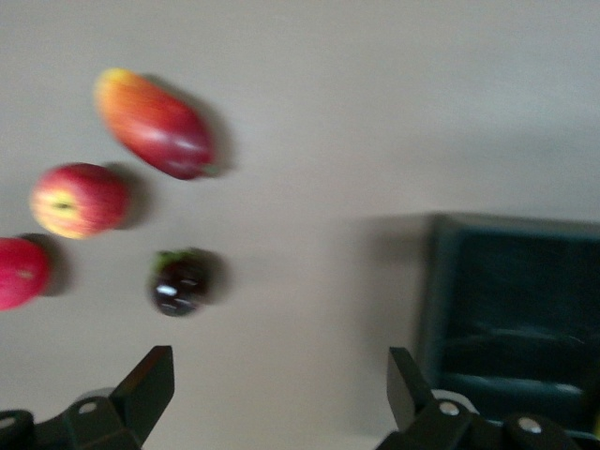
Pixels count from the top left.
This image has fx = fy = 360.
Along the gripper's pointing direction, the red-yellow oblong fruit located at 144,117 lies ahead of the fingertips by 15cm.
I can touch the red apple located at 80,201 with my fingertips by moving 19cm to the left, 7cm up and 16cm forward.
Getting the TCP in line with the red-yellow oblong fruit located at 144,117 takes 12cm to the left and 14cm up.
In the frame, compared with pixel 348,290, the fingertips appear lower.
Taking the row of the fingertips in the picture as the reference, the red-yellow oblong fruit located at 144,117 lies above it.
